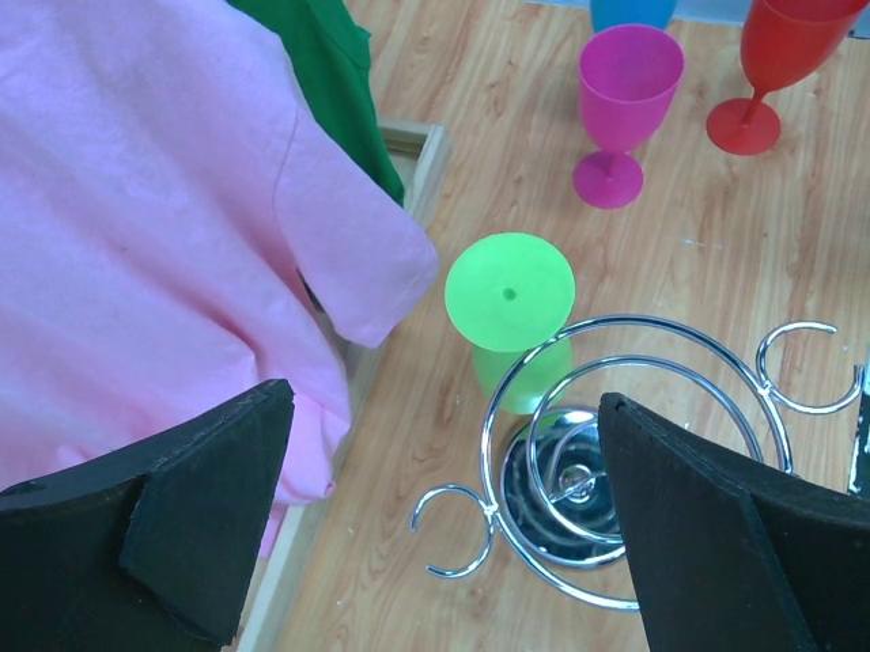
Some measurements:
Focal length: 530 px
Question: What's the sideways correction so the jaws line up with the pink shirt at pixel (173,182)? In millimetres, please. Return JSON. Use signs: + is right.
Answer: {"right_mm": -130}

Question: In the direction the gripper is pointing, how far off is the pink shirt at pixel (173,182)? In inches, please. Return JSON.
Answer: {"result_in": 5.1}

